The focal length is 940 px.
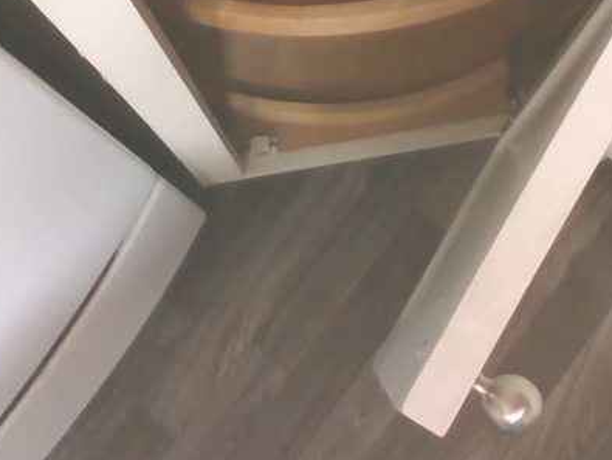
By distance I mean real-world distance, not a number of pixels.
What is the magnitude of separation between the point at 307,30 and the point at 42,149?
0.776 ft

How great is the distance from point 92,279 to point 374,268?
1.388ft

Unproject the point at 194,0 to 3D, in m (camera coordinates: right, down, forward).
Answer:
(-0.090, -0.185, 0.748)

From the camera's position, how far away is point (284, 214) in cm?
118.2

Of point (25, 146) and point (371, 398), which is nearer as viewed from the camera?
point (25, 146)

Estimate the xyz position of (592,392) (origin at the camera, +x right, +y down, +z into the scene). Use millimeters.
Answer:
(342, 194, 1147)

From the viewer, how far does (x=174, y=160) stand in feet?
3.324

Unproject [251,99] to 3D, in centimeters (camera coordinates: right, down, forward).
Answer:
(-6.1, -14.7, 105.2)

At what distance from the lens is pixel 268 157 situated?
109.7 centimetres

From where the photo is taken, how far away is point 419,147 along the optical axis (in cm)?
110.7

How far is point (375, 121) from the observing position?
42.34 inches

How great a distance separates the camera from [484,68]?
104.7 cm

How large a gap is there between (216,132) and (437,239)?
15.57 inches

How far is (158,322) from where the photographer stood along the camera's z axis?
117.4 centimetres

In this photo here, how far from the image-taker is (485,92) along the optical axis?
107.1cm

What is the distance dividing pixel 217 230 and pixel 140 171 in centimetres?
36.5

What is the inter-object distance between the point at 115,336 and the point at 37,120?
432 millimetres

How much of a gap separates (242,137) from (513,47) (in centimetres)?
32.3

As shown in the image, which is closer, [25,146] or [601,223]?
[25,146]

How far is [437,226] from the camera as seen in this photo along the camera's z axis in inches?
46.07
